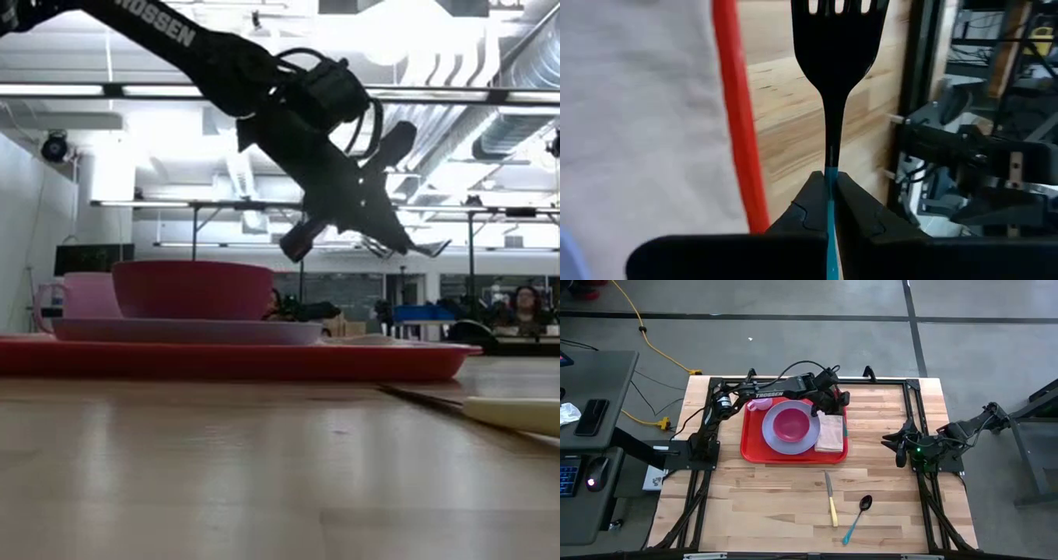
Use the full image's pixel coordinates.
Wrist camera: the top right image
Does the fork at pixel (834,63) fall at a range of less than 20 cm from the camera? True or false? true
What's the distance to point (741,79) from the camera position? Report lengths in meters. 0.175 m
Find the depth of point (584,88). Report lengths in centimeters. 12.5 cm
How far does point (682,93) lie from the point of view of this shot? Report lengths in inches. 6.2 in
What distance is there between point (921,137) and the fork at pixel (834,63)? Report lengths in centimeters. 37.4 cm
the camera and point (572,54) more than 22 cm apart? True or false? false
